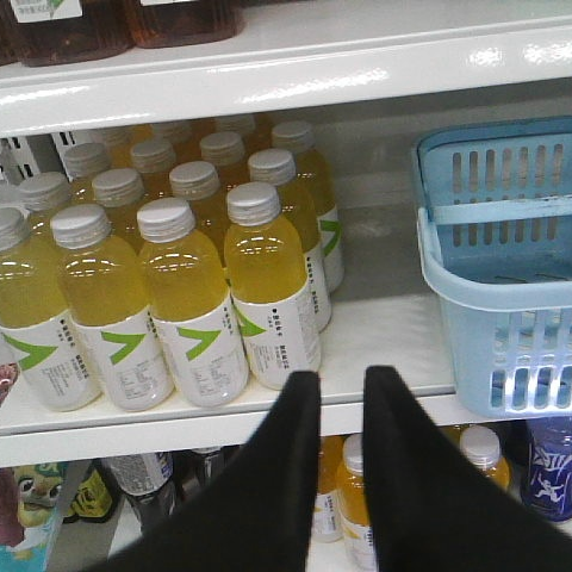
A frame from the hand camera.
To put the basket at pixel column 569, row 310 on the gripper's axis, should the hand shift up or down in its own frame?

down

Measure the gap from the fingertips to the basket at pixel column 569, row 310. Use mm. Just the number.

309

